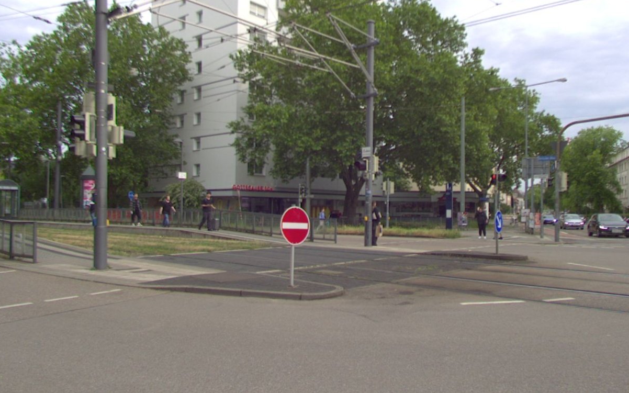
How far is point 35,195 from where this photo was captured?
77.0 m

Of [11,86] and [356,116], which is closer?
[356,116]

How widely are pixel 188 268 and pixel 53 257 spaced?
4882mm

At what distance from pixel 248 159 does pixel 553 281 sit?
46403 mm

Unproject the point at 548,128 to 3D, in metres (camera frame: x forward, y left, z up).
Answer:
(58.84, -26.86, 7.49)

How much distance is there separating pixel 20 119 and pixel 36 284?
158ft

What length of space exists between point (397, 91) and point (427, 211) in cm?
2784

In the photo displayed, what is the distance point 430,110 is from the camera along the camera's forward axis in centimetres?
4039

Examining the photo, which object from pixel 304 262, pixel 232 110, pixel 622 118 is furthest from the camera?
pixel 232 110

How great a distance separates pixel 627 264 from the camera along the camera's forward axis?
13032mm

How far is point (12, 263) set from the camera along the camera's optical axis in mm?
12845

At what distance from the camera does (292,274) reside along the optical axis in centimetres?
1079

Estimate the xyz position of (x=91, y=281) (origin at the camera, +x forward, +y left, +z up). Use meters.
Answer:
(9.74, 4.08, -1.52)

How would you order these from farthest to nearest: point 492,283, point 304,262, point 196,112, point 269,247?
1. point 196,112
2. point 269,247
3. point 304,262
4. point 492,283

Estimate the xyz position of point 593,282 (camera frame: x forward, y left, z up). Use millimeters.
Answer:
(9483, -5162, -1554)

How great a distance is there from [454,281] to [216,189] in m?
47.2

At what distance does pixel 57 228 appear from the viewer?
32.3 meters

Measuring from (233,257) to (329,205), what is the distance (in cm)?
5024

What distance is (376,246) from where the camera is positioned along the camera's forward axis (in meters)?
18.9

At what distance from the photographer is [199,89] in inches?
2273

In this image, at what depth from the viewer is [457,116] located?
38.1 meters

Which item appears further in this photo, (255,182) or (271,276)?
(255,182)

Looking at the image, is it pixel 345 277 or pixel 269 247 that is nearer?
pixel 345 277
